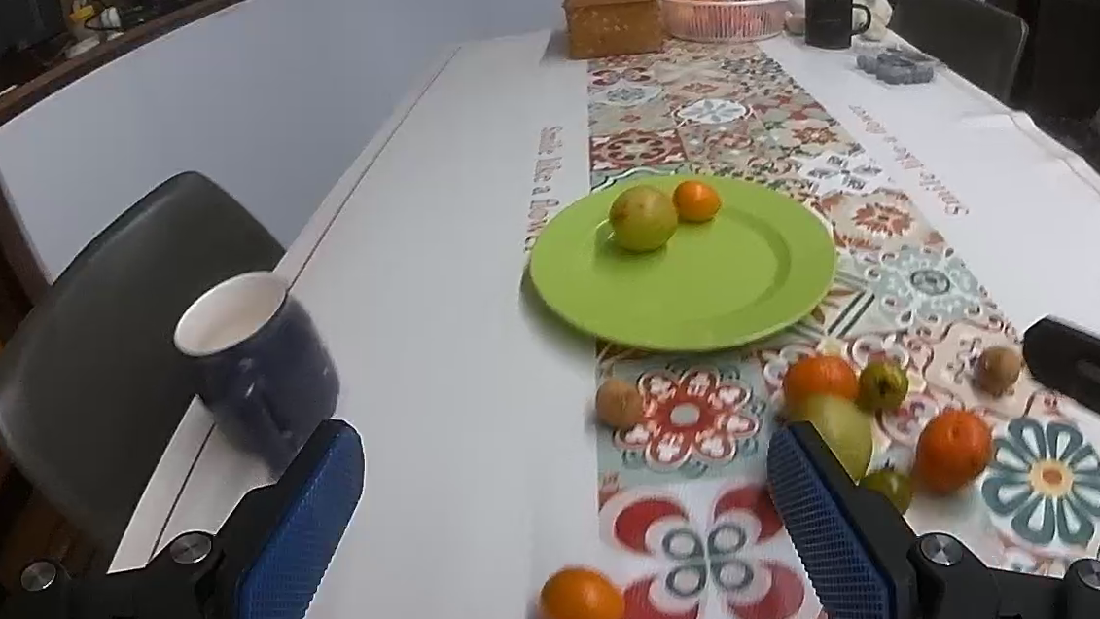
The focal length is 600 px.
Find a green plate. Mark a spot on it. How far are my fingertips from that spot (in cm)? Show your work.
Where the fingertips would meet: at (564, 424), depth ≈ 13.1 cm
Green plate: at (758, 313), depth ≈ 36.0 cm
Forward = object depth − fingertip depth = 36.0 − 13.1 = 22.9 cm
Right of the fingertips ≈ 12.1 cm
Down from the fingertips ≈ -0.7 cm
Straight-line distance = √(forward² + right² + down²) = √(22.9² + 12.1² + (-0.7)²) = 25.9 cm
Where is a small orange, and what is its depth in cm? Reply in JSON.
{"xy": [696, 201], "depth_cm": 46.2}
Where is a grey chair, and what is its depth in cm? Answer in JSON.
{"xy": [125, 309], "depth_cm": 39.5}
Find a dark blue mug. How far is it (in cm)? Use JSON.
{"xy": [262, 367], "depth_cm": 29.8}
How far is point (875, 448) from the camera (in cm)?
27.9
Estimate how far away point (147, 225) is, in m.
0.451
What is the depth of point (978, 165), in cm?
51.6
